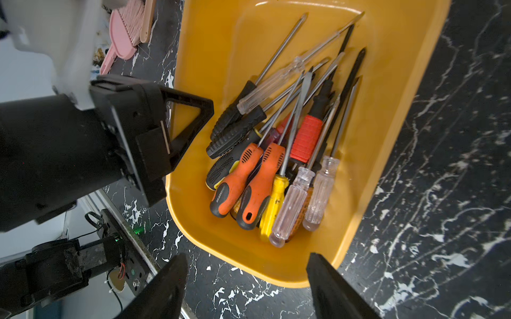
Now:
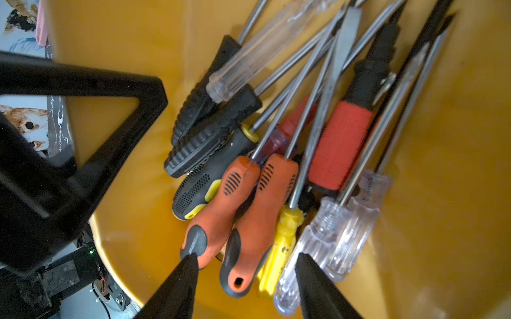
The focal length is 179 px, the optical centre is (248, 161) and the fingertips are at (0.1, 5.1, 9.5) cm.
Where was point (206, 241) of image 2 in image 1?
[228, 192]
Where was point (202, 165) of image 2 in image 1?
[229, 151]
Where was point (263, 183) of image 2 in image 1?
[265, 157]
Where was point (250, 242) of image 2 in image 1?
[257, 189]
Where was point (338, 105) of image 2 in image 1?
[305, 117]
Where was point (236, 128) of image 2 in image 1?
[251, 130]
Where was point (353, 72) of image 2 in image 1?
[312, 101]
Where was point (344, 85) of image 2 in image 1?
[307, 107]
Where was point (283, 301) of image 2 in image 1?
[275, 237]
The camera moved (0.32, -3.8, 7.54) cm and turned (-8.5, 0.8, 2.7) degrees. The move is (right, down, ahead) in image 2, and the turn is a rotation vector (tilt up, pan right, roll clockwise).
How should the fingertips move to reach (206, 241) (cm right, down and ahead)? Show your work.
Match in image 1: (228, 192)
Lens distortion: small
With the camera's turn undone = (228, 192) rotated by (8.5, -0.8, -2.7) degrees = (227, 166)
Disparity in y = 166 − 241 = -75 px
Pixels from centre = 166 − 161 = 5 px
Depth = (focal length × move down − pixels from centre × move ahead) / disparity = (179 × (-3.8) − 5 × 7.54) / (-75) = (-680.2 − 37.7) / (-75) = -717.9 / (-75) = 9.6 cm
Right of the camera ≈ -2.3 cm
Down from the camera ≈ 4.0 cm
From the fingertips = (right, down, depth) − fingertips = (-2.3, 4.0, 9.6) − (0.1, 5.1, 9.5) = (-2.4, -1.1, 0.1) cm
Between the fingers? maybe
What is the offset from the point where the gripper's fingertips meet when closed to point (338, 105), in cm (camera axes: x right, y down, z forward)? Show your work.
Match in image 1: (305, 117)
Lens distortion: small
With the camera's turn undone = (305, 117) rotated by (8.5, -0.8, -2.7) degrees = (302, 85)
Disparity in x = 302 − 338 = -36 px
Pixels from centre = 302 − 248 = 54 px
Depth = (focal length × move right − pixels from centre × move ahead) / disparity = (179 × 0.32 − 54 × 7.54) / (-36) = (57.28 − 407.16) / (-36) = -349.88 / (-36) = 9.7 cm
Right of the camera ≈ 4.9 cm
Down from the camera ≈ -2.8 cm
From the fingertips = (right, down, depth) − fingertips = (4.9, -2.8, 9.7) − (0.1, 5.1, 9.5) = (4.8, -7.9, 0.2) cm
Between the fingers? no
